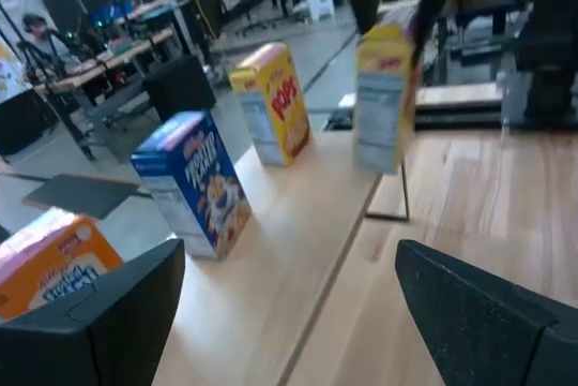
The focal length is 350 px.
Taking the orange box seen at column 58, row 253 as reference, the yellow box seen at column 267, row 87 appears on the right side in the photo.
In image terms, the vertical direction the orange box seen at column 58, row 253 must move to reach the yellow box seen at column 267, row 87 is up.
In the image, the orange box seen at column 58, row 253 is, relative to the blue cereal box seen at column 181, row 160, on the left.
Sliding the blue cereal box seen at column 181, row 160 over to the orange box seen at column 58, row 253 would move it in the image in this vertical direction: down.
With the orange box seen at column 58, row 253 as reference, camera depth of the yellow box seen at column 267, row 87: farther.
